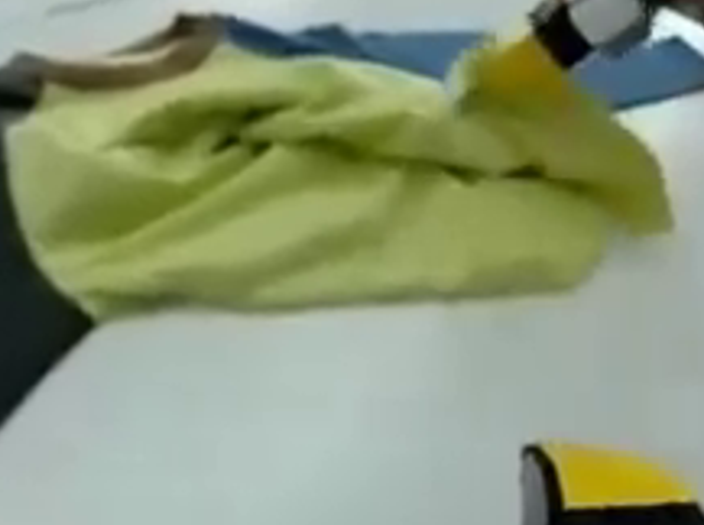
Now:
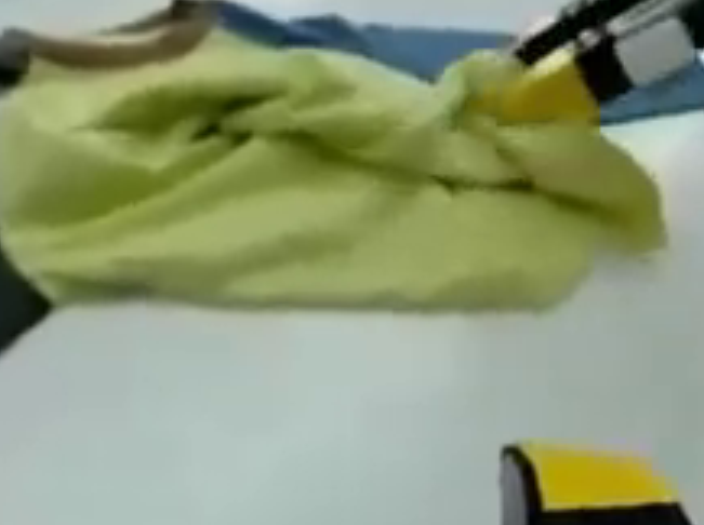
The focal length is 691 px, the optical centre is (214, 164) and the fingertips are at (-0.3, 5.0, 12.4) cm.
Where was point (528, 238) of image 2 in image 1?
[543, 224]
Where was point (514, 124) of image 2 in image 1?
[521, 115]
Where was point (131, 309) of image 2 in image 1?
[168, 320]
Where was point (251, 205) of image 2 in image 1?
[277, 210]
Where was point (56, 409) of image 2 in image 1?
[107, 422]
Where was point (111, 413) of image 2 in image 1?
[161, 421]
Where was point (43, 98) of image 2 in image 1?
[62, 120]
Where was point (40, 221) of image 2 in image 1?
[75, 240]
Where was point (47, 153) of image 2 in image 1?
[75, 173]
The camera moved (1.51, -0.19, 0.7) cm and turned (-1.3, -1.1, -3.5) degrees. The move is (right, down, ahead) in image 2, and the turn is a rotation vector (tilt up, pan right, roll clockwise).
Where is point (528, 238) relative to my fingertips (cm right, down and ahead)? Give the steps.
Same point in image 1: (543, 224)
Lens distortion: too large to triangulate
Depth by eye ≈ 27.6 cm
Right of the camera ≈ 13.6 cm
Down from the camera ≈ 3.2 cm
From the fingertips = (right, down, depth) - fingertips = (13.6, 3.2, 27.6) - (-0.3, 5.0, 12.4) = (13.9, -1.8, 15.2) cm
Between the fingers? no
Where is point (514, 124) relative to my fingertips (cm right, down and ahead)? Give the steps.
Same point in image 1: (521, 115)
Lens distortion: too large to triangulate
Depth by eye ≈ 30.7 cm
Right of the camera ≈ 14.3 cm
Down from the camera ≈ -1.9 cm
From the fingertips = (right, down, depth) - fingertips = (14.3, -1.9, 30.7) - (-0.3, 5.0, 12.4) = (14.6, -6.9, 18.3) cm
Between the fingers? no
